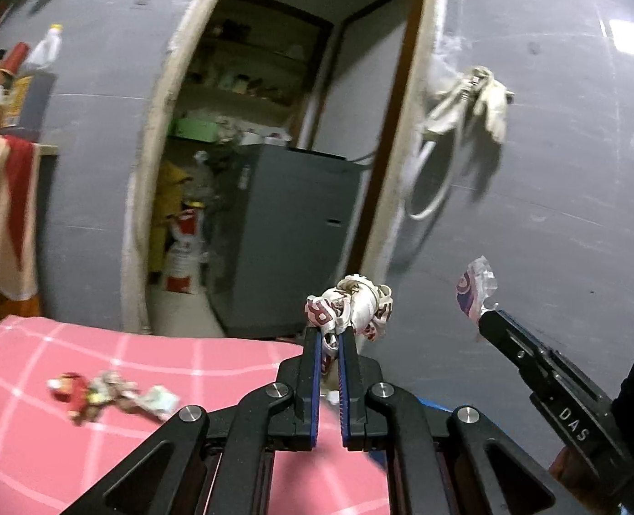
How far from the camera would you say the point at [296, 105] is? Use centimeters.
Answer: 177.5 centimeters.
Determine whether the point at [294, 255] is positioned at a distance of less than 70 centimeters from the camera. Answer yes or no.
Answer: No.
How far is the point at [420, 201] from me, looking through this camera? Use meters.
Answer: 0.855 meters.
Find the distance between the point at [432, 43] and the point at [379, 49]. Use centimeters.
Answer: 62.0 centimeters.
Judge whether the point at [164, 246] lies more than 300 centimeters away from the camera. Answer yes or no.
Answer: No.
